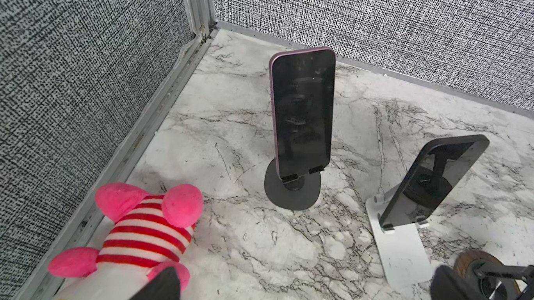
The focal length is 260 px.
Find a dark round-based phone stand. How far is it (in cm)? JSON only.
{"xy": [294, 195], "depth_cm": 37.4}
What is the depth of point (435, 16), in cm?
48.6
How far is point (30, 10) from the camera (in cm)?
25.7
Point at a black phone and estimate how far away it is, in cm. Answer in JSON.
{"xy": [302, 70], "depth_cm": 26.2}
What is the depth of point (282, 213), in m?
0.360
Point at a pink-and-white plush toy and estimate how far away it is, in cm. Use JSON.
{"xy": [149, 238], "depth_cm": 25.5}
